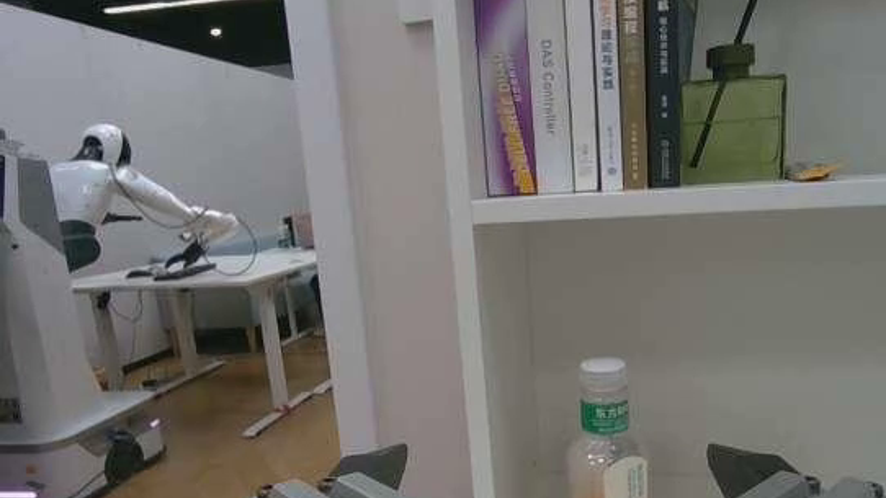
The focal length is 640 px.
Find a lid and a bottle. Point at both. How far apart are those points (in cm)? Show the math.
Lid: pixel (728, 62), depth ≈ 55.5 cm
Bottle: pixel (605, 459), depth ≈ 53.6 cm
Difference in the image plane ≈ 35.7 cm
Depth difference = 55.5 − 53.6 = 1.9 cm
Distance = √(difference in the image plane² + depth difference²) = √(35.7² + 1.9²) = 35.8 cm
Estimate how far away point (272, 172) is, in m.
5.273
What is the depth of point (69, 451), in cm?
231.0
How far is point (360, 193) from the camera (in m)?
0.773
